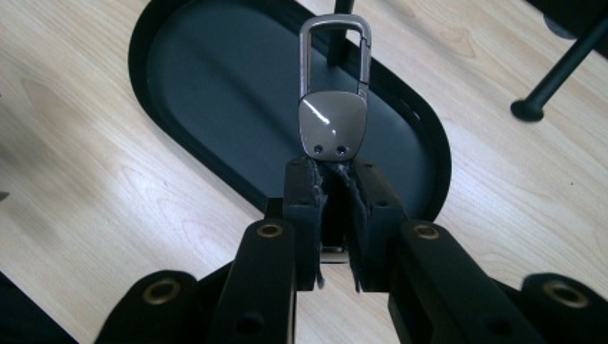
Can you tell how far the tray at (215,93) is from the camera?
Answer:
28.4 cm
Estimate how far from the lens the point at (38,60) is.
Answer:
28.9 cm
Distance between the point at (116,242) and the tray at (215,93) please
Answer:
16.0 cm
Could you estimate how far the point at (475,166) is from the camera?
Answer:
27.8 cm
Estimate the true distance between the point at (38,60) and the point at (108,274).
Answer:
20.9 cm
